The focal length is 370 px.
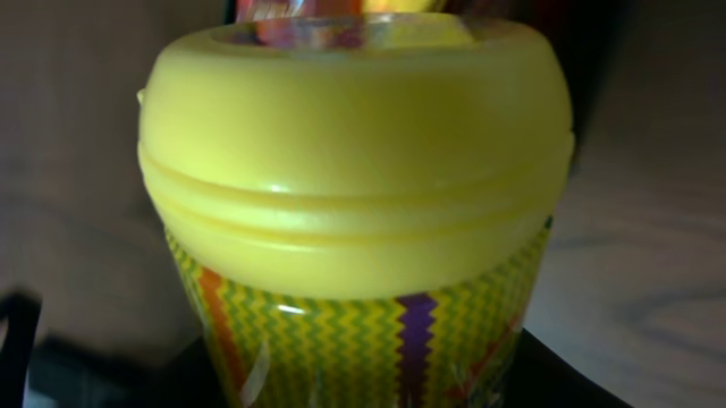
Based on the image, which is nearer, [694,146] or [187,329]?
[694,146]

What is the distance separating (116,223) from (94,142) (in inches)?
3.30

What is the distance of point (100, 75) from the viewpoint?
13.76 inches

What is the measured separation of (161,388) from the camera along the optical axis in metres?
0.06

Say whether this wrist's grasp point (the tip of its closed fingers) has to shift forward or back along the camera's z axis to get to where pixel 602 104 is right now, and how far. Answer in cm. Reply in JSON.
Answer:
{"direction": "forward", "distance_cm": 11.9}

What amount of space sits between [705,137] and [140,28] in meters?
0.42

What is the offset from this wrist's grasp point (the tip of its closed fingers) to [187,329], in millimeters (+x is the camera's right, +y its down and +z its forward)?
(-161, 84, 247)

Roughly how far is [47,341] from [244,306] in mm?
520

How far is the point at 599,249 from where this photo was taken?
221mm

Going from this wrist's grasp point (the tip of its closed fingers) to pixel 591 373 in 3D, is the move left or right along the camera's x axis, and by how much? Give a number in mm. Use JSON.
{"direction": "right", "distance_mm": 146}

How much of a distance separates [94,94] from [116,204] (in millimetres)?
109

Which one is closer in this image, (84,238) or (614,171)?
(614,171)

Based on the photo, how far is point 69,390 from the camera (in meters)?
0.40

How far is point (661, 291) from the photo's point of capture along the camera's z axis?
212 millimetres

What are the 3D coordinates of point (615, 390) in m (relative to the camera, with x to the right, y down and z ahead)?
(0.158, 0.116, 0.225)

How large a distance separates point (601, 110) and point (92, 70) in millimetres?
431

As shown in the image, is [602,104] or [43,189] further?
[43,189]

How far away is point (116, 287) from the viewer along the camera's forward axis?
1.216 ft

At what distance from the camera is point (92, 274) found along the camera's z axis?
1.250 feet

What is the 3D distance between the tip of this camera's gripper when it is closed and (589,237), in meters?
0.19

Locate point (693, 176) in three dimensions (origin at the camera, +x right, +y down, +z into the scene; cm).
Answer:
(18.5, -1.5, 20.2)

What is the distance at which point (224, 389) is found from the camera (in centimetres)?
6.9

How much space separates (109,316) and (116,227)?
3.83 inches

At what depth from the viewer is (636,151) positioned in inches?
8.27

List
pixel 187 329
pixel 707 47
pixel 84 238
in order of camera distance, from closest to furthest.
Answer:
pixel 707 47 < pixel 187 329 < pixel 84 238

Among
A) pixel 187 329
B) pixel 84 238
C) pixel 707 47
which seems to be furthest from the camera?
pixel 84 238

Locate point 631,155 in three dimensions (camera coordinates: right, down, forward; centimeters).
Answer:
(15.7, -2.7, 21.1)
